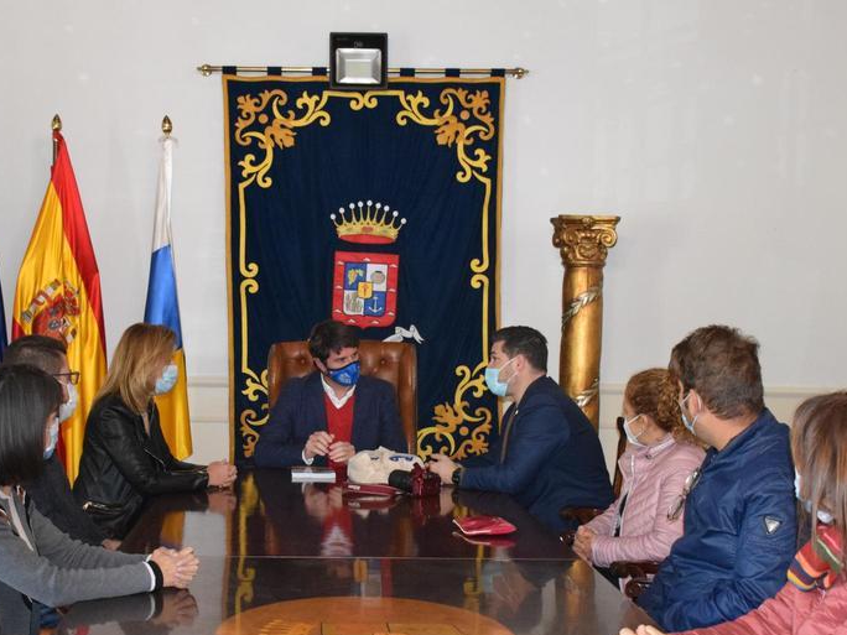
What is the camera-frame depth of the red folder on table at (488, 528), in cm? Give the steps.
Edge pixels: (455, 526), (515, 526)
True size across the line of sight ≈ 16.5 cm
Size in pixels = 515 − 455 = 60 px
Focal length ≈ 1160 px
Distance from the camera = focal length × true size / size in pixels = 1160 × 16.5 / 60 = 319.0 cm
